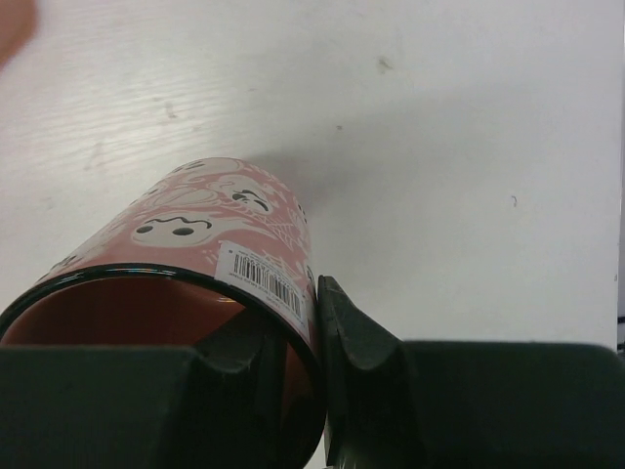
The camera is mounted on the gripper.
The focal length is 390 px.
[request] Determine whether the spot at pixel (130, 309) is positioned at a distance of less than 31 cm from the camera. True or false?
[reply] true
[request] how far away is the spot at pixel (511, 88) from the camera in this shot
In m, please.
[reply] 0.273 m, roughly.
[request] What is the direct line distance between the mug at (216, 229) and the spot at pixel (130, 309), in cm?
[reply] Just about 7.4 cm.
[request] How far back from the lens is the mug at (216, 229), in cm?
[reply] The depth is 10.1 cm.
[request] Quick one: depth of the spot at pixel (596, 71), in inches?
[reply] Estimated at 11.0 in.
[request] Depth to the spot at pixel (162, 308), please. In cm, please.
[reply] Depth: 17.5 cm.
